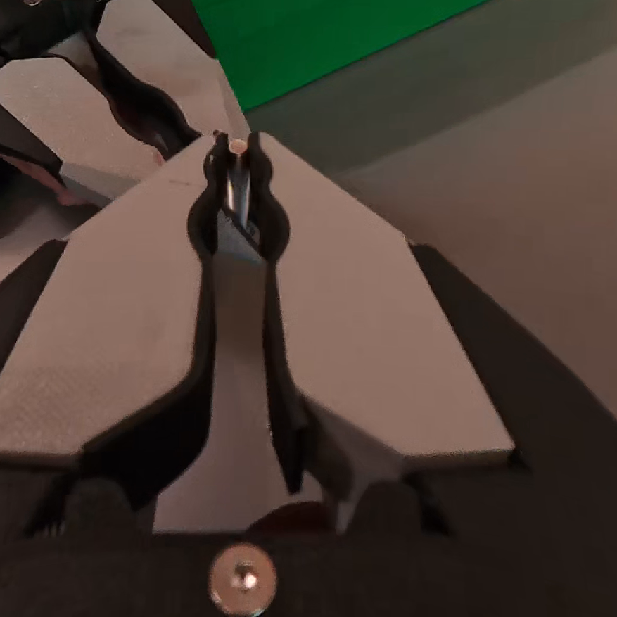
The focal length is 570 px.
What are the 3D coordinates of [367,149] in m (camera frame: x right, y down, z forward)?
(0.029, -0.079, 0.270)

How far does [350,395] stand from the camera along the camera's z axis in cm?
7.5

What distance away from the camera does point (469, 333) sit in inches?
3.34

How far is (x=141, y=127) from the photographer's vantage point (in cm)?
18.8

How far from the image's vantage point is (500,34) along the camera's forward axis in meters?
0.292

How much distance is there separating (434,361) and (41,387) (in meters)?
0.051

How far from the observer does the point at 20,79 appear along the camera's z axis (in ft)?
0.514

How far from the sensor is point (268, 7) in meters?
0.225

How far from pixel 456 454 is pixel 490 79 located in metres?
0.259

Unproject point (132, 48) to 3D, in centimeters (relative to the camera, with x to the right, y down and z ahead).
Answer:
(-5.6, -8.5, 16.5)

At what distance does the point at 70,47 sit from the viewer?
0.581ft

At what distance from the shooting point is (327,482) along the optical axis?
0.269 ft

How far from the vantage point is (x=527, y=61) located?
0.283m

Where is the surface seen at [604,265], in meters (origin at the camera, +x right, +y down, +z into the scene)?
(0.114, -0.021, 0.238)
